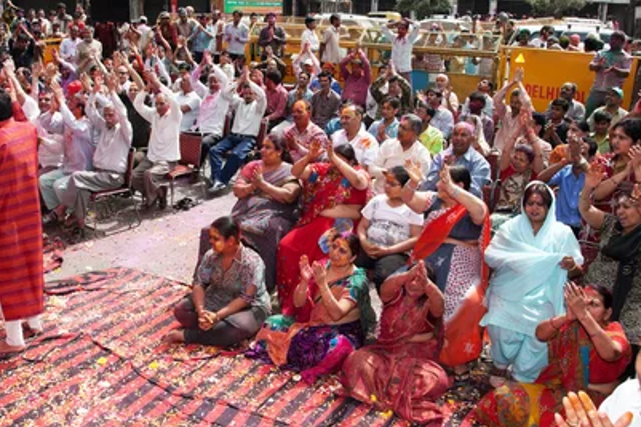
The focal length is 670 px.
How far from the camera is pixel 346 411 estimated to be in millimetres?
4180

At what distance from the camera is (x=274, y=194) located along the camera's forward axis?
5713mm

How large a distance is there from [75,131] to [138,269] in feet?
6.60

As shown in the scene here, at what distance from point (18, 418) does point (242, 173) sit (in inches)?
115

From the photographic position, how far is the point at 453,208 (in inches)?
190

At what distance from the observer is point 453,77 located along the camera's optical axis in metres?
11.6

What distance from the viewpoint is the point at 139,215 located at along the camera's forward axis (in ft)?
25.1

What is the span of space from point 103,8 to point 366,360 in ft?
30.9

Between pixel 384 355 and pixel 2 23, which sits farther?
pixel 2 23

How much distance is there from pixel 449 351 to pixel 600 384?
3.12 feet

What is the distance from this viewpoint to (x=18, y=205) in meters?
4.44

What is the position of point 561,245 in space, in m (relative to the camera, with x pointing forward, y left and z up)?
(4.46, -1.54, -0.20)

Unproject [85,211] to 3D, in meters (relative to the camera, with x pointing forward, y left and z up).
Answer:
(6.96, 2.51, 0.01)

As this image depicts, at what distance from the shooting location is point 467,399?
445cm

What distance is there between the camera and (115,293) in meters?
5.69

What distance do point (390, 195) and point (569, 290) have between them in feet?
6.45

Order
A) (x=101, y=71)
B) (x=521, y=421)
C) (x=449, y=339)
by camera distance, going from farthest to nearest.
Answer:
1. (x=101, y=71)
2. (x=449, y=339)
3. (x=521, y=421)

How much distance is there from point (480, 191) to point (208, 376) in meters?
2.87

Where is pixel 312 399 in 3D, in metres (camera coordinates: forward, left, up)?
(4.31, 0.06, -1.17)

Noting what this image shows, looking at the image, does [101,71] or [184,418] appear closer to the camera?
[184,418]

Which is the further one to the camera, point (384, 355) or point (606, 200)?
point (606, 200)

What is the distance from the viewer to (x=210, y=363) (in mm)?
4642

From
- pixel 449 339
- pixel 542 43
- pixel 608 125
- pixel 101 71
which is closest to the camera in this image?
pixel 449 339
